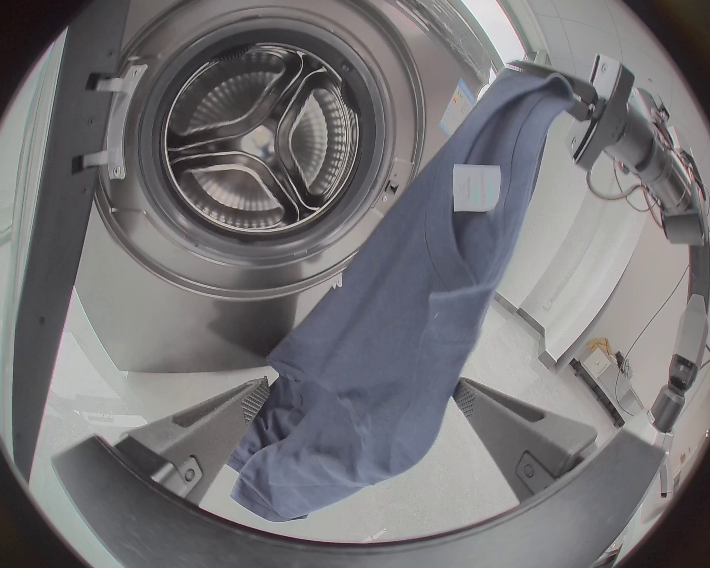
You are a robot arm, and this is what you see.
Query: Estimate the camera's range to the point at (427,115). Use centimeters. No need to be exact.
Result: 23 centimeters
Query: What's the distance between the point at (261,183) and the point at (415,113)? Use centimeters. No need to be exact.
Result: 39 centimeters
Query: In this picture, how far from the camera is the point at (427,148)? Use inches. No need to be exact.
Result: 11 inches
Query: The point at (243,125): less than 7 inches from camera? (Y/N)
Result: N
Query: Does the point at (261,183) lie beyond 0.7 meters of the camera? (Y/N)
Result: N
